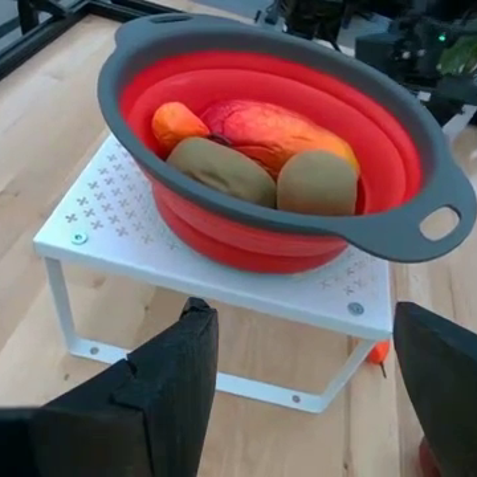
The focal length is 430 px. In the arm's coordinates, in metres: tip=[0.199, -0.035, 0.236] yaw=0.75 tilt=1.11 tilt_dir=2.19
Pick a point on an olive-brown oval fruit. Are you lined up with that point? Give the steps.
Olive-brown oval fruit: at (318, 179)
Spot straight below the gripper: below the picture
Gap right in the picture ≈ 0.032 m
Gap up in the picture ≈ 0.124 m
Picture right, in the arm's axes = (cos(yaw), sin(yaw)) = (cos(0.75), sin(0.75)) = (0.732, 0.682)
Picture up, in the arm's axes = (-sin(yaw), cos(yaw)) = (-0.682, 0.732)
Move = gap right × picture right + gap up × picture up = 0.032 × (0.732, 0.682) + 0.124 × (-0.682, 0.732) = (-0.061, 0.113) m
New position = tip + move = (0.199, -0.035) + (-0.061, 0.113) = (0.138, 0.078) m
Distance to move = √((-0.061)² + 0.113²) = 0.128 m
Lined up (within 0.02 m)? 0.128 ≥ 0.02, so no
